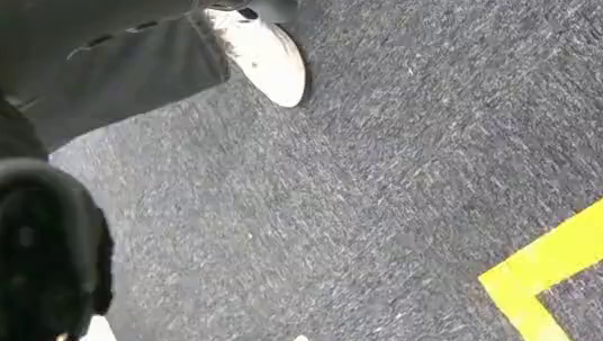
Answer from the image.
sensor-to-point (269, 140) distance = 56.7 cm
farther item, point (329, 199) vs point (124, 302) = Point (124, 302)
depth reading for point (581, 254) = 37.3 cm
